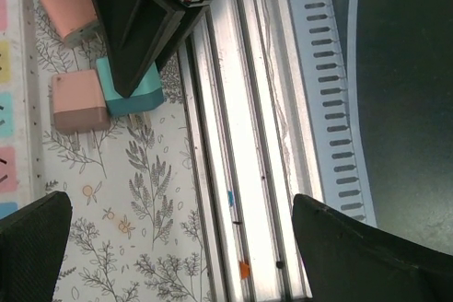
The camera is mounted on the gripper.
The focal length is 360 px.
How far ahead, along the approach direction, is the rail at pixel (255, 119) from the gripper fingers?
Around 141mm

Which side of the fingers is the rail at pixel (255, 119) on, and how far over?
64mm right

